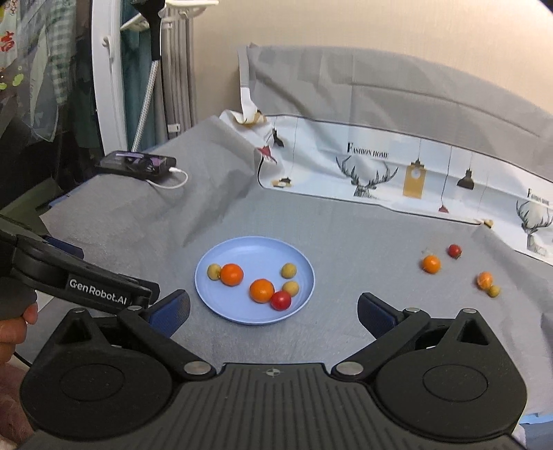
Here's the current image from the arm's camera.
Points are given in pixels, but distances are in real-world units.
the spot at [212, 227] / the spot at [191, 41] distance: 93.2 cm
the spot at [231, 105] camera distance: 100.8 cm
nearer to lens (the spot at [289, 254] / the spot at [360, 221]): The spot at [289, 254]
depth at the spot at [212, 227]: 53.1 cm
